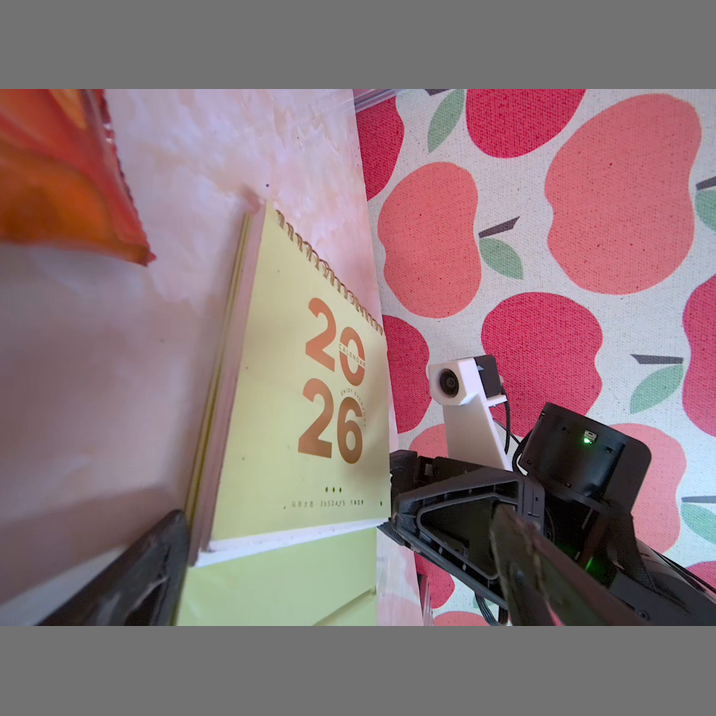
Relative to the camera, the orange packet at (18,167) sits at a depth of 0.044 meters.
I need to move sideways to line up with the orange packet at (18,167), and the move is 0.047 meters to the left.
